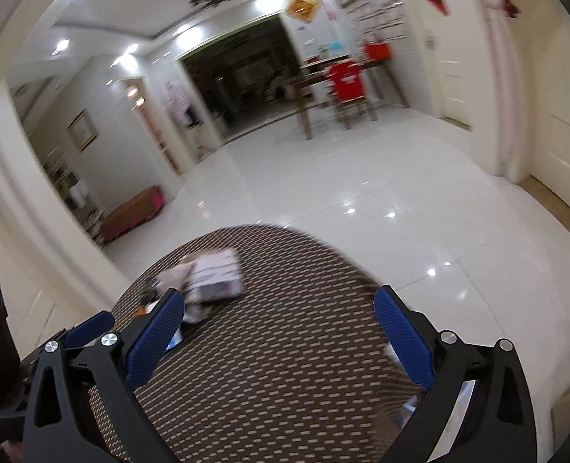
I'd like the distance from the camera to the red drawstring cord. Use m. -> I can't spot any red drawstring cord.
Please report the distance between the lens and the point at <192, 49>. Use m. -> around 3.42 m
Find a low reddish bench and give the pixel. -> <134, 213>
